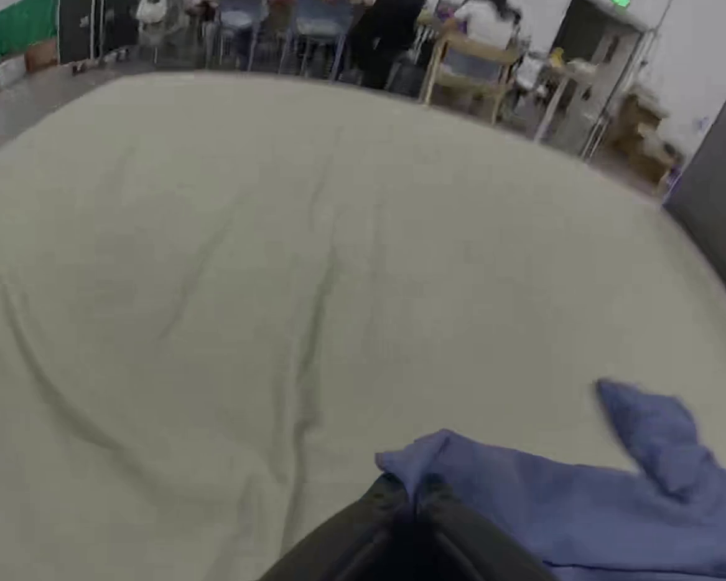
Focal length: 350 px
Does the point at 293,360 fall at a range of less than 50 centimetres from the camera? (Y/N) Y
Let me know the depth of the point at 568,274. approximately 46.4 centimetres
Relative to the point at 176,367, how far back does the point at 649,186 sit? approximately 319.0 centimetres
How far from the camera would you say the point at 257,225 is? approximately 41.0 centimetres
